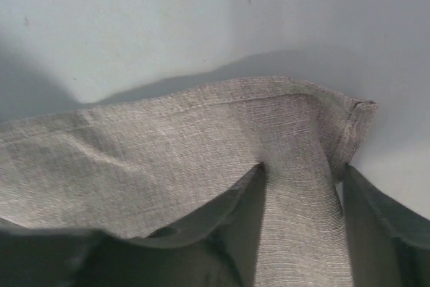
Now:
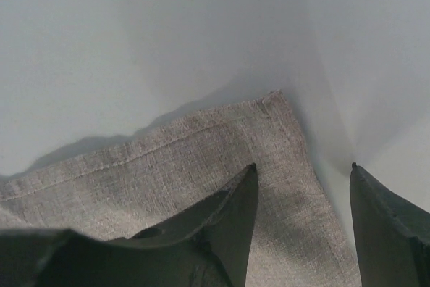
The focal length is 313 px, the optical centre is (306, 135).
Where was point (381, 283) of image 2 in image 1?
on the gripper
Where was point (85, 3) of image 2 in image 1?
out of view
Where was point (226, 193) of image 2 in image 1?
on the gripper
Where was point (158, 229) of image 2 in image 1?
on the gripper
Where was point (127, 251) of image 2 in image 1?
on the gripper
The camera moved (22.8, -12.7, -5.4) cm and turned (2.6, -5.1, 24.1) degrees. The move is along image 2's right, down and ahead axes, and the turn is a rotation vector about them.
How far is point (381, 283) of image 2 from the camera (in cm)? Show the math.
Match in image 1: it moves with the camera, so can't triangulate
Depth by eye: about 8.6 cm
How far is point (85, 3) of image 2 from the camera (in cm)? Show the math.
Match in image 1: out of view, so can't triangulate
Depth by eye: about 12.5 cm
